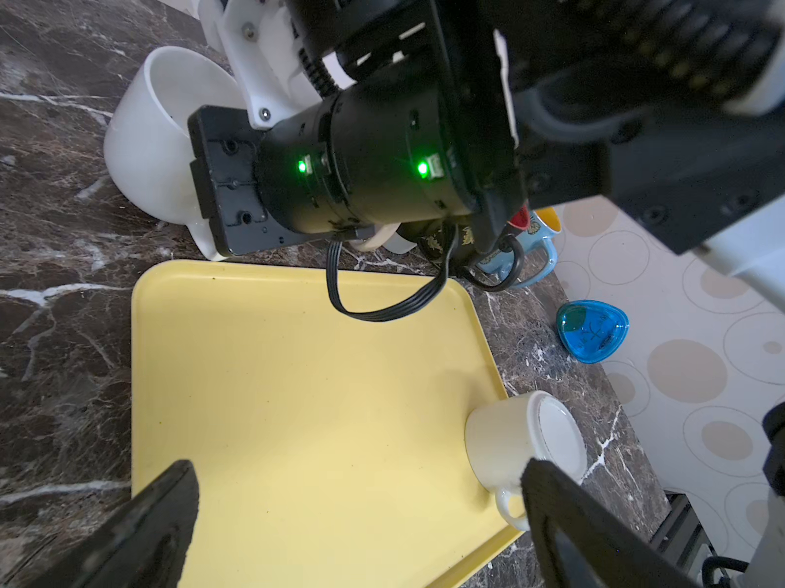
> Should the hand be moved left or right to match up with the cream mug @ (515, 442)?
Right.
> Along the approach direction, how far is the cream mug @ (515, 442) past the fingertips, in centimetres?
Approximately 15 cm.
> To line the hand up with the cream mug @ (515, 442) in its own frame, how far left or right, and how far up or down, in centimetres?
14 cm right, then 16 cm down.
